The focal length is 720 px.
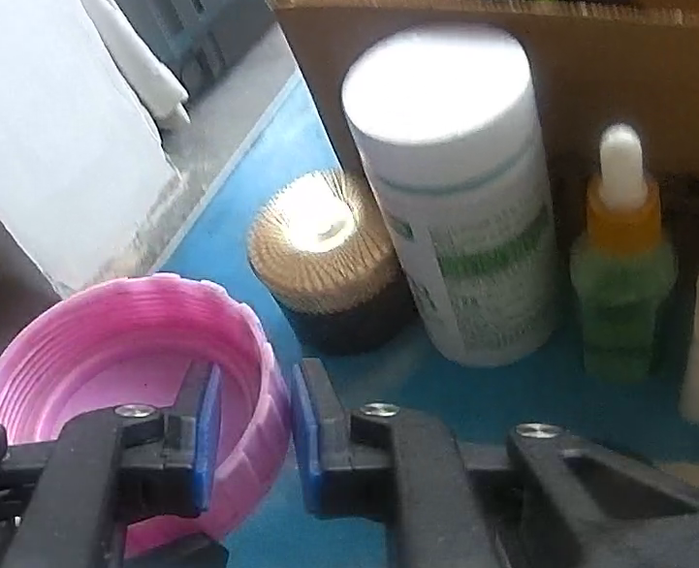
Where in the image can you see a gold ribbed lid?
(324,247)

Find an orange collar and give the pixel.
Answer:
(623, 219)

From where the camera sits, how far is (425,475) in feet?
0.284

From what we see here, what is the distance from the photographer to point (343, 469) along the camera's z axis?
0.097m

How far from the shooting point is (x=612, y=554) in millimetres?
66

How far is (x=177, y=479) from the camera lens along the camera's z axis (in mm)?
94

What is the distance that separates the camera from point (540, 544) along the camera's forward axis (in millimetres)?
81

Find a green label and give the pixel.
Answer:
(499,251)

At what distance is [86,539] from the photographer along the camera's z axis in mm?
68

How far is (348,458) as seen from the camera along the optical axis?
0.326ft
